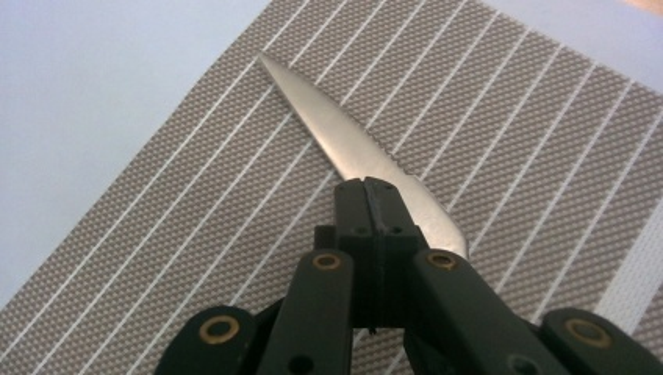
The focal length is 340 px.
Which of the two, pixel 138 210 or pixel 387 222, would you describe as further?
pixel 138 210

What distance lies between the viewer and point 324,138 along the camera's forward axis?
0.12m

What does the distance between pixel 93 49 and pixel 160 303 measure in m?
0.11

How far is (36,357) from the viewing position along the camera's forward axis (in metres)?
0.11

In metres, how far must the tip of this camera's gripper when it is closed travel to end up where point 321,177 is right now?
0.02

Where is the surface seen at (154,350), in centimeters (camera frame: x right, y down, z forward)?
(-5.7, 5.3, 10.8)

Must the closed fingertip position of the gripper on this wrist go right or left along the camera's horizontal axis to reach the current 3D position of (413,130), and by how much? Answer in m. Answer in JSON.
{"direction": "right", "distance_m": 0.020}

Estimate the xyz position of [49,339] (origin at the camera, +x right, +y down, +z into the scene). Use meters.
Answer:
(-0.093, 0.051, 0.112)

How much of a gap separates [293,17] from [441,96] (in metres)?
0.07

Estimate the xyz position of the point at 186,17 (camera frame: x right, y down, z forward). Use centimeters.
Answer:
(-5.9, -6.9, 13.8)

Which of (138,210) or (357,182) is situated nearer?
(357,182)

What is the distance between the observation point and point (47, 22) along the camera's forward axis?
0.14m

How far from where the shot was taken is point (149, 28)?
138 mm

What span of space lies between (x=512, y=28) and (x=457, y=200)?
6.9cm

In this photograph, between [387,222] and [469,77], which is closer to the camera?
[387,222]

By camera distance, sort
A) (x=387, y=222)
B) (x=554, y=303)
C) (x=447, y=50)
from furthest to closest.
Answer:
(x=447, y=50), (x=554, y=303), (x=387, y=222)

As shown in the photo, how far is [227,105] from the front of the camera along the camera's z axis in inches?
4.97

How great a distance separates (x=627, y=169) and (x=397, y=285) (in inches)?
3.54

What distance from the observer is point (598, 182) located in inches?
4.25

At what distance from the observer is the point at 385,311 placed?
78 millimetres

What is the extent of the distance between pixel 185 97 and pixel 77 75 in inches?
1.92

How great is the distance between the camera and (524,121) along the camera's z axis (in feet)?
0.38

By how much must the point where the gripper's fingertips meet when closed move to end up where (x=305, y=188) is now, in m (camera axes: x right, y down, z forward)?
(-0.017, -0.006, 0.003)

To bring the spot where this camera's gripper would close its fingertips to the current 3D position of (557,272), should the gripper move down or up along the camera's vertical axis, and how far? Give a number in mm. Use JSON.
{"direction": "down", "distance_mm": 20}

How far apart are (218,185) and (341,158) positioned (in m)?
0.04

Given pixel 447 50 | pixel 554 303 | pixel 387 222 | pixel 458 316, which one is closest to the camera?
pixel 458 316

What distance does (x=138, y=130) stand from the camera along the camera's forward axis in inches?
5.02
